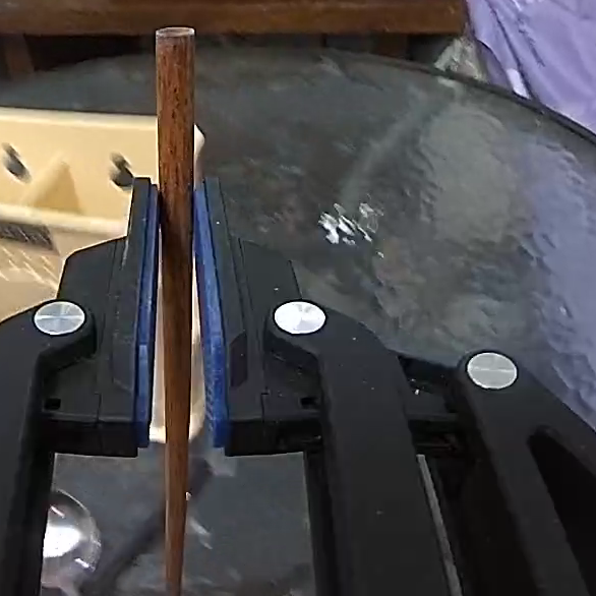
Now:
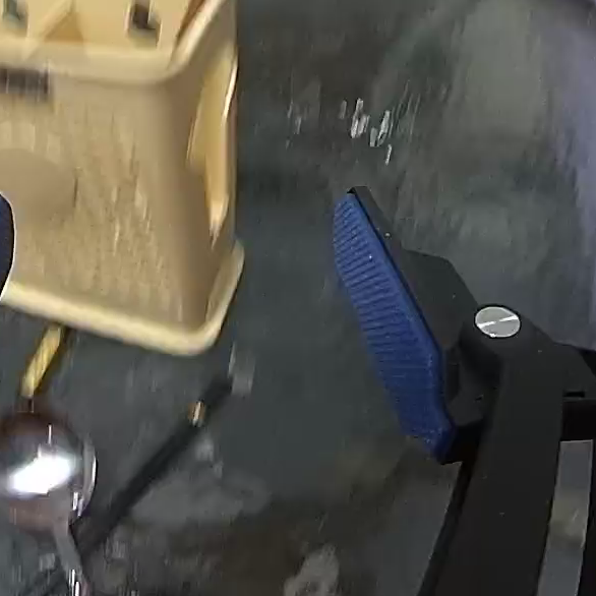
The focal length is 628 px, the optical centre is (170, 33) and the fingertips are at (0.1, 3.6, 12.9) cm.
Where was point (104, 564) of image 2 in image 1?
out of view
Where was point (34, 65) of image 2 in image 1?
[36, 219]
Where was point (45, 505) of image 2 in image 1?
[55, 568]
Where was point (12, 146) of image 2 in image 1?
[21, 277]
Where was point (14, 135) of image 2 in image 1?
[20, 271]
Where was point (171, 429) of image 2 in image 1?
[160, 507]
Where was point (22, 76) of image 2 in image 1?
[26, 226]
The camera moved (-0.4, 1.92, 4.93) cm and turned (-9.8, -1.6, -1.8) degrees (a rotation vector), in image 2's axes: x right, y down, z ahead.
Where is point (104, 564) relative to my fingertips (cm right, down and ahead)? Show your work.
Same point in image 1: out of view, so can't triangulate
Depth by eye: about 16.8 cm
Right of the camera: about -2.5 cm
Down from the camera: about 19.6 cm
Offset = (right, down, depth) - fingertips = (-2.5, 19.6, 16.8) - (0.1, 3.6, 12.9) = (-2.6, 16.0, 3.9) cm
Between the fingers? no
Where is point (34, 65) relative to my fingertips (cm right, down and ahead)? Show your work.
Same point in image 1: (36, 219)
Lens distortion: too large to triangulate
Depth by eye: about 18.0 cm
Right of the camera = (x - centre x) * depth / focal length = (34 - 170) * 18.0 / 628 = -3.9 cm
Down from the camera = (y - centre y) * depth / focal length = (65 - 33) * 18.0 / 628 = 0.9 cm
Offset = (right, down, depth) - fingertips = (-3.9, 0.9, 18.0) - (0.1, 3.6, 12.9) = (-4.0, -2.7, 5.1) cm
Between the fingers? no
